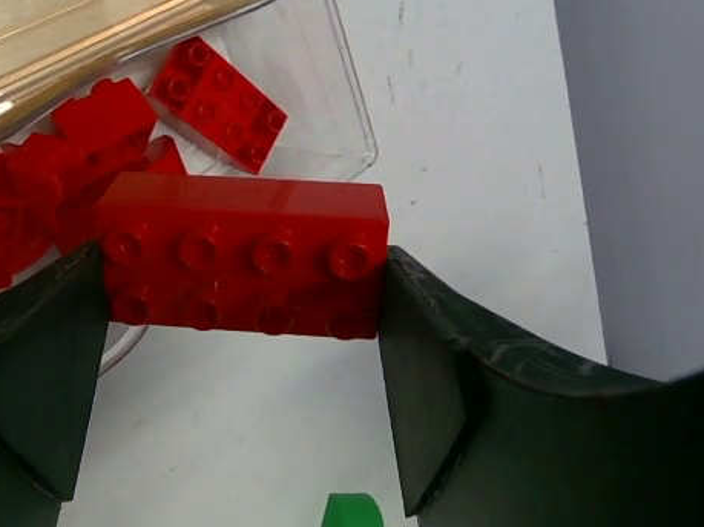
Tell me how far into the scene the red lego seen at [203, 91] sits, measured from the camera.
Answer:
Close to 24.2 cm.
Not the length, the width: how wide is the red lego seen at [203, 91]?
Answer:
Just about 3.2 cm.
